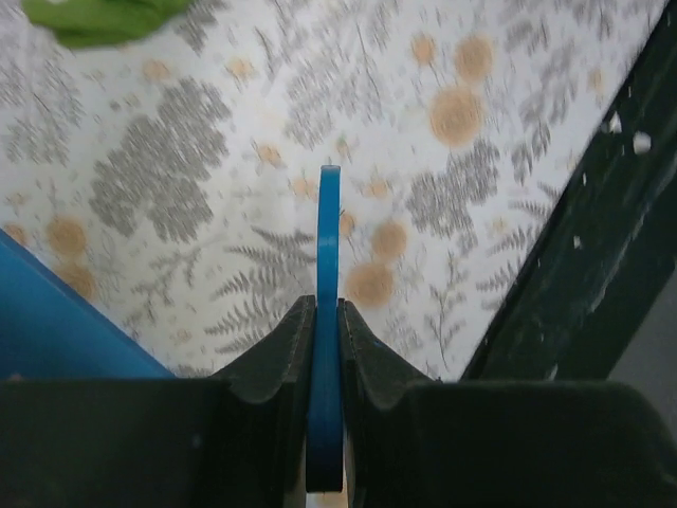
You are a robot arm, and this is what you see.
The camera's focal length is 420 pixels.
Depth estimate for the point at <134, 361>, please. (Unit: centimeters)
33.6 cm
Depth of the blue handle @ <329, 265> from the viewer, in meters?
0.133 m
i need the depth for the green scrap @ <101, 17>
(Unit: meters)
0.266 m
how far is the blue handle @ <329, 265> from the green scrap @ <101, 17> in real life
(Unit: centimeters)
25.4 cm
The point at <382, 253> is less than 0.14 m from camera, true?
no
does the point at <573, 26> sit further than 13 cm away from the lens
yes
